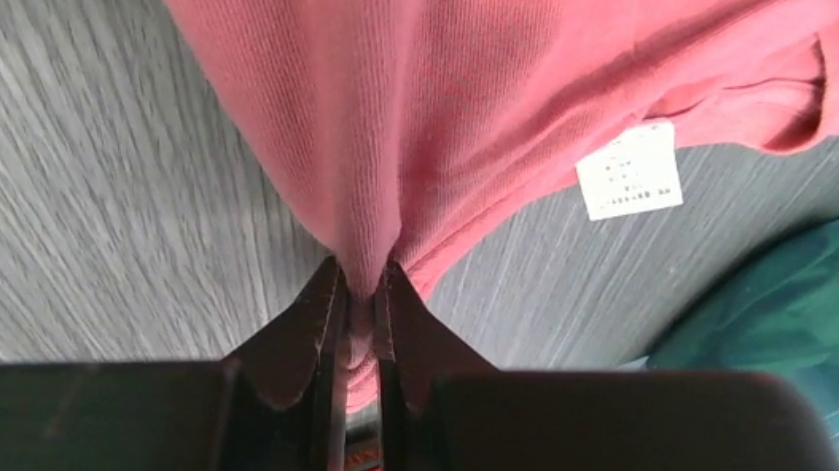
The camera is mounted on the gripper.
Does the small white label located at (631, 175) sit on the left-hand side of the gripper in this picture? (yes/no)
No.
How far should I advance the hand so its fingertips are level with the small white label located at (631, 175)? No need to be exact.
4 centimetres.
